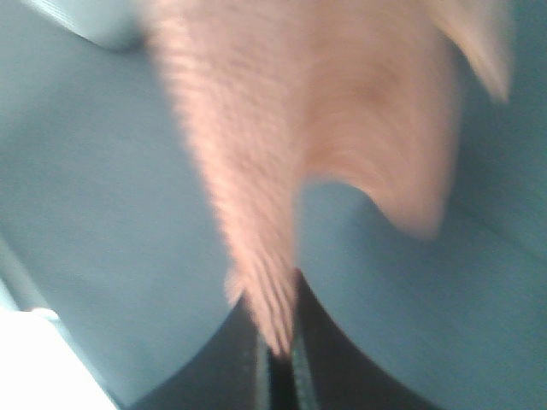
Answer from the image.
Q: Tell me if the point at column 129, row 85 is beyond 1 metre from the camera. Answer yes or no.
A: no
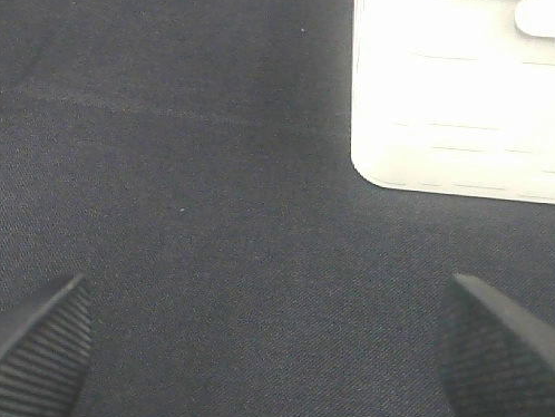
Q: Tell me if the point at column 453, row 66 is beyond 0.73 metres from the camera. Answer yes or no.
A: no
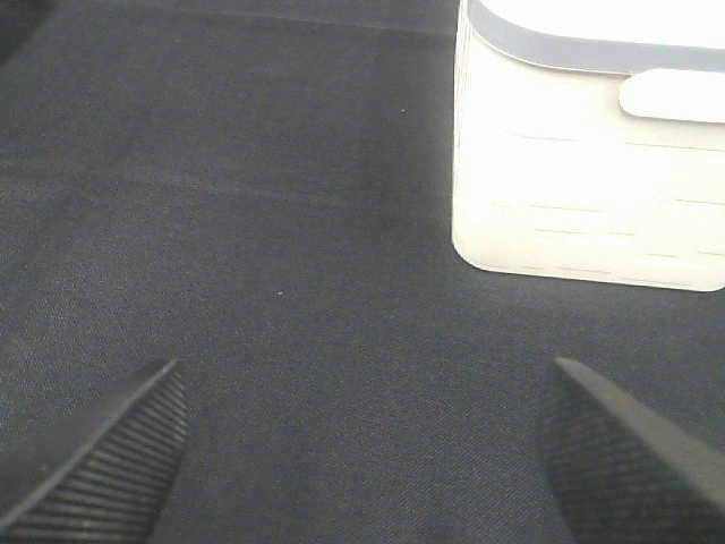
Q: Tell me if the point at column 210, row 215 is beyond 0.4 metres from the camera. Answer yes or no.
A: yes
